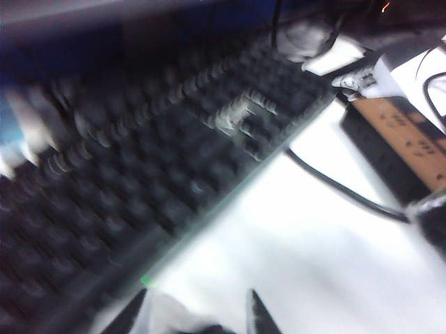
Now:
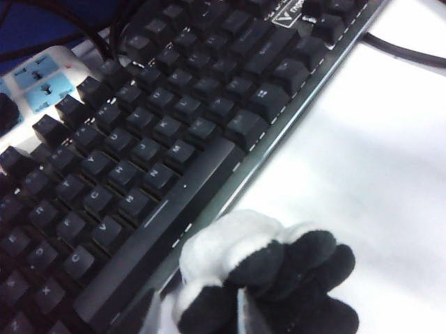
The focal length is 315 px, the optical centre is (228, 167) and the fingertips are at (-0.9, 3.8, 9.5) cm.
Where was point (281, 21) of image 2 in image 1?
[224, 128]
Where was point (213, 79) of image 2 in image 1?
[157, 166]
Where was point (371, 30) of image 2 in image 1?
[292, 147]
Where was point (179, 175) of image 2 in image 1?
[107, 247]
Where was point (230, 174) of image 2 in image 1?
[152, 251]
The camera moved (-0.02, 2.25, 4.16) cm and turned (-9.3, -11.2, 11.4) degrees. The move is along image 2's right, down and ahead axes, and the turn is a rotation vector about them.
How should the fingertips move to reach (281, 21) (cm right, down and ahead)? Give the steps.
Same point in image 1: (224, 128)
Lens distortion: small
Without the rotation = (224, 128) rotated by (9.3, 11.2, -11.4) degrees = (274, 69)
Parallax in y = 69 − 21 = 48 px
Pixels from centre = 69 − 167 = -98 px
Depth = (focal length × move down − pixels from centre × move ahead) / parallax = (315 × 2.25 − (-98) × 4.16) / 48 = (708.75 − (-407.68)) / 48 = 1116.43 / 48 = 23.3 cm
Right of the camera = (x − centre x) × depth / focal length = (281 − 228) × 23.3 / 315 = 3.9 cm
Down from the camera = (y − centre y) × depth / focal length = (21 − 167) × 23.3 / 315 = -10.8 cm
Offset = (right, down, depth) − fingertips = (3.9, -10.8, 23.3) − (-0.9, 3.8, 9.5) = (4.8, -14.6, 13.8) cm
Between the fingers? no
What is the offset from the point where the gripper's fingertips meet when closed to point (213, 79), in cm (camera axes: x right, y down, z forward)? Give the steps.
Same point in image 1: (157, 166)
Lens distortion: small
Without the rotation = (157, 166) rotated by (9.3, 11.2, -11.4) degrees = (215, 123)
Parallax in y = 123 − 79 = 44 px
Pixels from centre = 123 − 167 = -44 px
Depth = (focal length × move down − pixels from centre × move ahead) / parallax = (315 × 2.25 − (-44) × 4.16) / 44 = (708.75 − (-183.04)) / 44 = 891.79 / 44 = 20.3 cm
Right of the camera = (x − centre x) × depth / focal length = (213 − 228) × 20.3 / 315 = -1.0 cm
Down from the camera = (y − centre y) × depth / focal length = (79 − 167) × 20.3 / 315 = -5.7 cm
Offset = (right, down, depth) − fingertips = (-1.0, -5.7, 20.3) − (-0.9, 3.8, 9.5) = (-0.1, -9.5, 10.8) cm
Between the fingers? no
